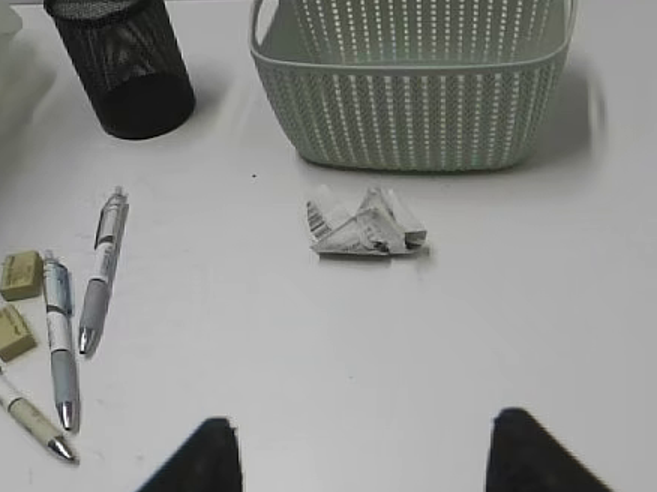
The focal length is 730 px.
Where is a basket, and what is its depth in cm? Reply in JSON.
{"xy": [387, 74], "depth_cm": 44.1}
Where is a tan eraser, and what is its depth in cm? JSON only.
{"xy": [6, 329], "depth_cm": 44.5}
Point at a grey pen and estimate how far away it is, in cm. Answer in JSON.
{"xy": [114, 213], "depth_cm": 51.2}
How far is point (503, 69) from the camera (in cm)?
43.2
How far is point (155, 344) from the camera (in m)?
0.44
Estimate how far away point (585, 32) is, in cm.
60.4
